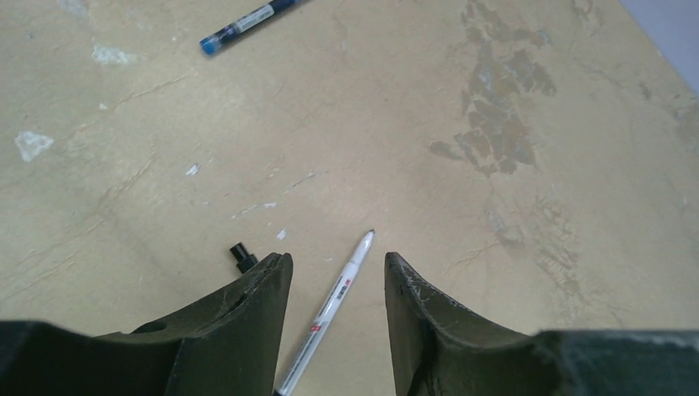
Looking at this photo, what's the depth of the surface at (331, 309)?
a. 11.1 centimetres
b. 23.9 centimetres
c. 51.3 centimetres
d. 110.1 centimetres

b.

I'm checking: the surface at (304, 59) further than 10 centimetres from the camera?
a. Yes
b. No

a.

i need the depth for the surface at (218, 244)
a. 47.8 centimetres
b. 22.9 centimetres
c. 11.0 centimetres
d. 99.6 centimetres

b.

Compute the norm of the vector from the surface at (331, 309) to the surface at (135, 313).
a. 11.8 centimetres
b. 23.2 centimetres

a.

